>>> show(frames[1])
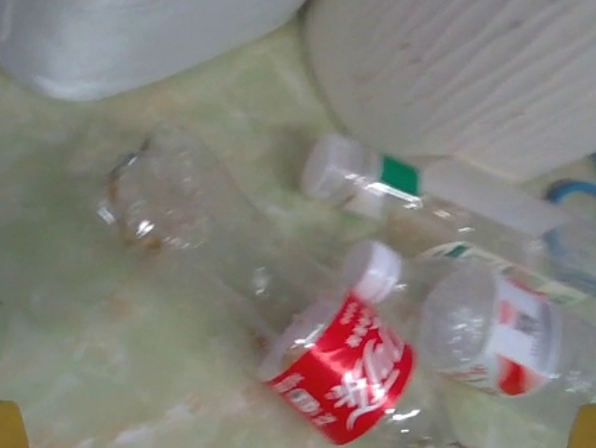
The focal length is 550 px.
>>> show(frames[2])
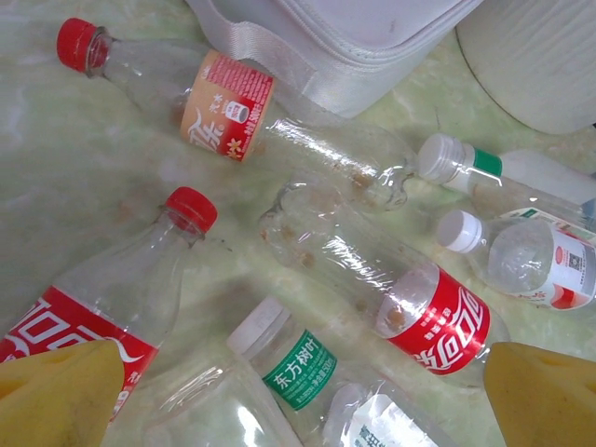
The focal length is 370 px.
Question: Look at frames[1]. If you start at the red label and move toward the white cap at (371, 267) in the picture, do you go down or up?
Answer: Up

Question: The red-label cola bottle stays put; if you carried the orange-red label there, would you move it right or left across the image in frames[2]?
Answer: Left

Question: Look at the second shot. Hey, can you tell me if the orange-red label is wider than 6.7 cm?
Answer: No

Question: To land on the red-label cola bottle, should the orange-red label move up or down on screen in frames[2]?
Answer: Down

